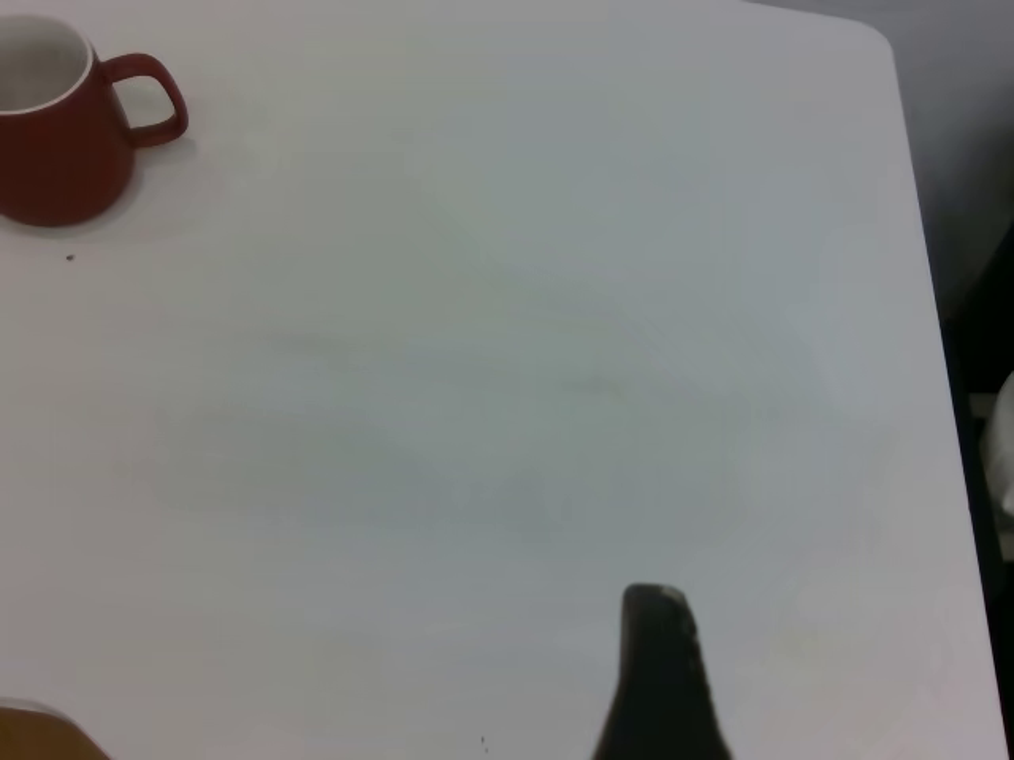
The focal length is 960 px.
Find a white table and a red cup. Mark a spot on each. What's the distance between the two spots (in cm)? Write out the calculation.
White table: at (507, 380), depth ≈ 52.7 cm
Red cup: at (62, 140), depth ≈ 49.2 cm
Gap in the image plane ≈ 25.6 cm
Depth gap = 52.7 − 49.2 = 3.5 cm
Total distance = √(gap in the image plane² + depth gap²) = √(25.6² + 3.5²) = 25.8 cm
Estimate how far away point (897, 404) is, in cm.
54.3
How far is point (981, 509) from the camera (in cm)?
63.2
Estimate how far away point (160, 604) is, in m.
0.450
